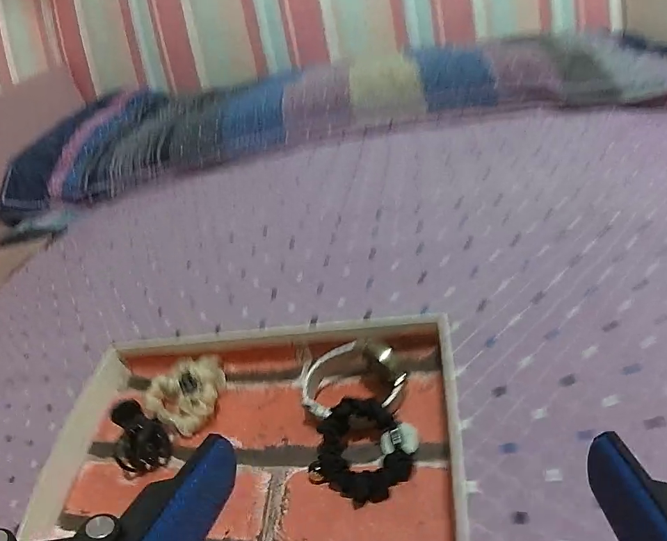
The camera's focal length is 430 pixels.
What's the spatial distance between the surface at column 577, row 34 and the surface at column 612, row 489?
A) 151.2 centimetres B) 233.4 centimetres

A

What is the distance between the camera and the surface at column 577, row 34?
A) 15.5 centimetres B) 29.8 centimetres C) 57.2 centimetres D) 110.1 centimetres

D

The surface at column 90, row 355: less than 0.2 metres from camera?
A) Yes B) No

B

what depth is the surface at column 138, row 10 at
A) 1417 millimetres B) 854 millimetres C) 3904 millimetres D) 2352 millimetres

A

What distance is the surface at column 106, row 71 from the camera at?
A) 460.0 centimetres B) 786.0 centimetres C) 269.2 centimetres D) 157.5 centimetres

D

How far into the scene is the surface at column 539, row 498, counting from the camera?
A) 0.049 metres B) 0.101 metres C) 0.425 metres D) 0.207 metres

D

